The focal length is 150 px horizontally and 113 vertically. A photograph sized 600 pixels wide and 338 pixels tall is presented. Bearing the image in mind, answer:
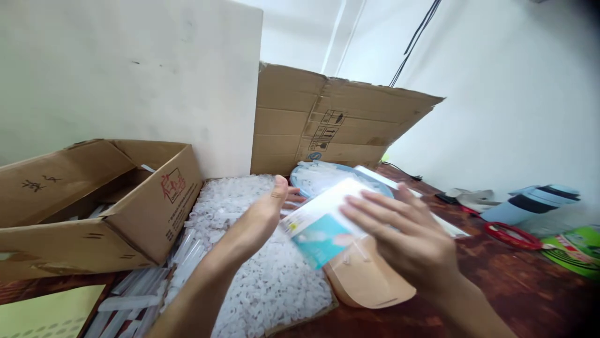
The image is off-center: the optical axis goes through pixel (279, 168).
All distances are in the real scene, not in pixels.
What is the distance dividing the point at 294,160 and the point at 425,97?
0.52m

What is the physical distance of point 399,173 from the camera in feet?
2.81

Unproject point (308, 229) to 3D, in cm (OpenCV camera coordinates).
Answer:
(3.9, 10.8, 19.5)

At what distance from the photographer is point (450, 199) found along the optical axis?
0.66 metres

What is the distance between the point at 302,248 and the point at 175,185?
30.3 cm

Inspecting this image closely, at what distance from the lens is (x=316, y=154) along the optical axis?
0.63m

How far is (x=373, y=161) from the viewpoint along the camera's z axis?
72.2cm

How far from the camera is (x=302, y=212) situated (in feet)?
0.69

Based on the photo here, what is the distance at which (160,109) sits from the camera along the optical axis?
365 millimetres

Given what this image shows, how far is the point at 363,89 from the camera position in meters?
0.44

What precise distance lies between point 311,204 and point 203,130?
40.1cm

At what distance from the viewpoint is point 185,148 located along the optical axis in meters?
0.38

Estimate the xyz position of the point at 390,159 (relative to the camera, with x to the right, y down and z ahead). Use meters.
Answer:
(0.735, -0.074, 0.962)

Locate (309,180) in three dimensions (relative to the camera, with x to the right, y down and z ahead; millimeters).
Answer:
(102, 58, 491)

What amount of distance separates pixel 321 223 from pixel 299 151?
1.500 feet

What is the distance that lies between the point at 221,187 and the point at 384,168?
95.9cm

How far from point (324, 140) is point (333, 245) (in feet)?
1.67

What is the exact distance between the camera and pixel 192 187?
1.344 feet
